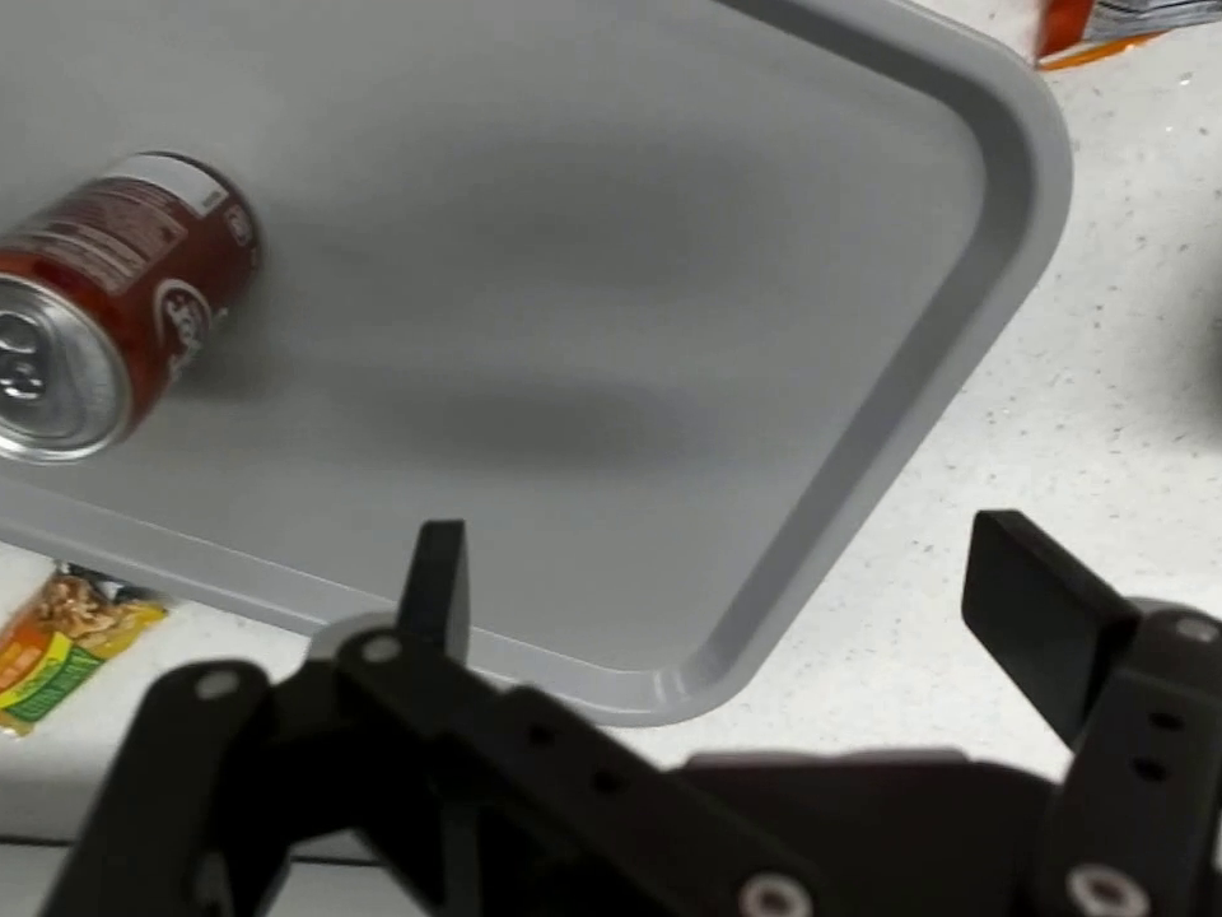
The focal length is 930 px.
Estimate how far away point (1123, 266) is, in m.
0.31
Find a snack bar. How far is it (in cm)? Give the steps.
Pixel: (49, 651)
Edge pixels: (14, 613), (78, 687)
Size in the image = √((78 − 14)² + (687 − 613)²) = 98 px
Physical size ≈ 4.3 cm
Distance from the camera = focal length × physical size / size in the image = 930 × 4.3 / 98 = 40.8 cm
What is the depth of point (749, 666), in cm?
39.3
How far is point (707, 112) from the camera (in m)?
0.29
